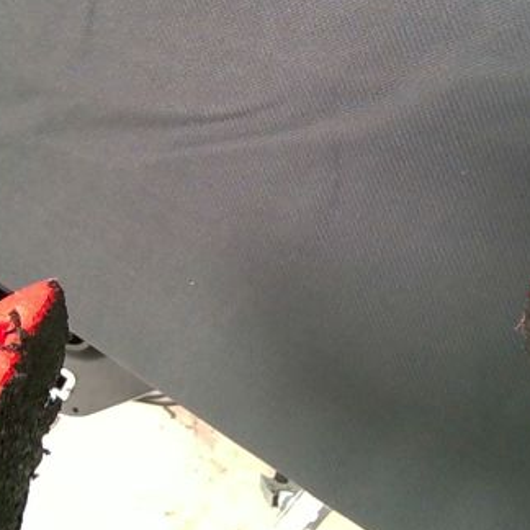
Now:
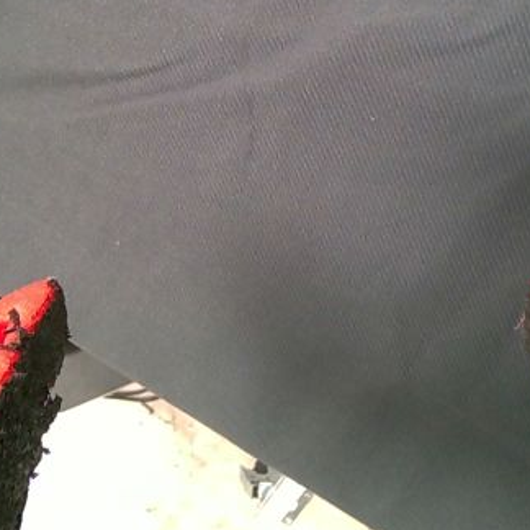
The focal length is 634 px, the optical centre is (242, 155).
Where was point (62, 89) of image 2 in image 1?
[144, 129]
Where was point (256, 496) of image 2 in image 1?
[276, 505]
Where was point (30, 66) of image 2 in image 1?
[111, 105]
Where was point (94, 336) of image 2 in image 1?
[162, 373]
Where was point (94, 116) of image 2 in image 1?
[174, 158]
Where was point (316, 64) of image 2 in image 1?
[407, 116]
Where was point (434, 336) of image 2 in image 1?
[515, 392]
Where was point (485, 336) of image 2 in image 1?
out of view
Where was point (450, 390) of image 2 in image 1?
[529, 446]
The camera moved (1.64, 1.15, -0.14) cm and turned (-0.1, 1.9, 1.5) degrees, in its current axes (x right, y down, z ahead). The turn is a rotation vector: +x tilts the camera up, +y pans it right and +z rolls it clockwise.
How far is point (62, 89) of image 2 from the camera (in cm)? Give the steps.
In image 1: (144, 129)
Lens distortion: small
Corrected for the turn = (144, 129) rotated by (0.1, -1.9, -1.5) degrees = (122, 131)
Shift in x = 122 - 62 = 60 px
Pixels from centre = 122 - 242 = -120 px
Depth = (focal length * move right - pixels from centre * move ahead) / shift = (634 * 1.64 - (-120) * (-0.14)) / 60 = (1039.76 - 16.8) / 60 = 1022.96 / 60 = 17.0 cm
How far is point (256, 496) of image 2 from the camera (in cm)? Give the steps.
In image 1: (276, 505)
Lens distortion: small
Corrected for the turn = (276, 505) rotated by (0.1, -1.9, -1.5) degrees = (264, 502)
Shift in x = 264 - 256 = 8 px, too small to triangulate
Depth by eye ≈ 128.3 cm
